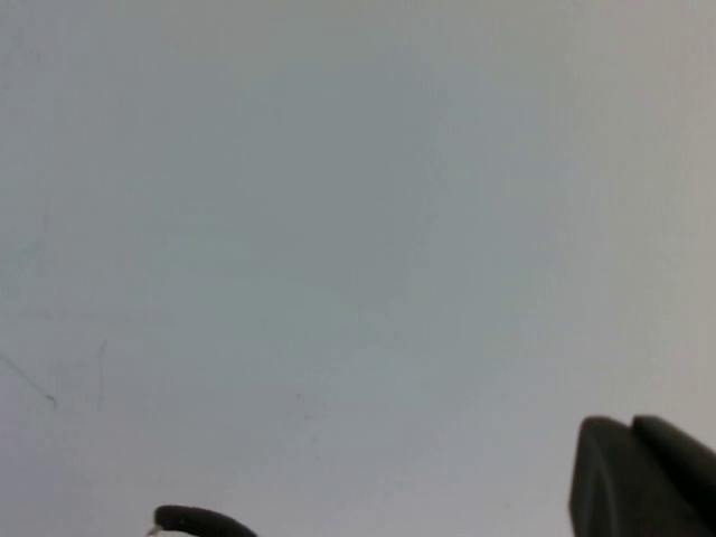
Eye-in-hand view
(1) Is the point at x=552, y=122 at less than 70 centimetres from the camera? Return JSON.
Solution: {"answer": true}
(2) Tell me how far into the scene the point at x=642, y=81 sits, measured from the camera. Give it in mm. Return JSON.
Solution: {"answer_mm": 450}
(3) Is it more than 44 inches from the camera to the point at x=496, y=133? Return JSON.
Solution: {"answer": false}
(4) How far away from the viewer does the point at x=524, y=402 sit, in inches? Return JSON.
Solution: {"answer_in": 20}
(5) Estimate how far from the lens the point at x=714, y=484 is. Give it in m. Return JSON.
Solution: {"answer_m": 0.09}
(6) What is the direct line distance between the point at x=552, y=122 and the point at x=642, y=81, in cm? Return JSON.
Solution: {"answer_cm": 6}
